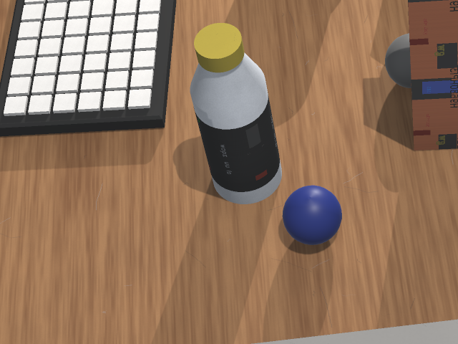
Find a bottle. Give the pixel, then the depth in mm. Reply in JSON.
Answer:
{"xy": [234, 117], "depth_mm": 813}

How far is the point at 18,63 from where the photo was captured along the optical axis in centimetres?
97.7

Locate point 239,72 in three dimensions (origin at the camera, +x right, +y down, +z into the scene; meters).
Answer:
(0.007, -0.063, 0.799)

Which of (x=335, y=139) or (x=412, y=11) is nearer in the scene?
(x=412, y=11)

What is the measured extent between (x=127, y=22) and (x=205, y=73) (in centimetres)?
20.3

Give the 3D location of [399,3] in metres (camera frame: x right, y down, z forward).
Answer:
(0.132, -0.129, 0.981)

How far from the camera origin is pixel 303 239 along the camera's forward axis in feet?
2.76

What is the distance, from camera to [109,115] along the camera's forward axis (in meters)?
0.94

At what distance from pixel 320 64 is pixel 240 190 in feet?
0.45

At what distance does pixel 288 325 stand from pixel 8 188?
24.0 cm

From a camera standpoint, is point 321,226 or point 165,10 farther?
point 165,10

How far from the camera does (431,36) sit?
800 millimetres

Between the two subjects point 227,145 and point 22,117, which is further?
point 22,117

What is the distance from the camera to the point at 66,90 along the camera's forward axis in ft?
3.13

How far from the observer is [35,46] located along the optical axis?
986mm

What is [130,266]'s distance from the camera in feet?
2.86

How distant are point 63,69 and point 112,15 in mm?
65

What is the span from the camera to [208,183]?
0.91 metres
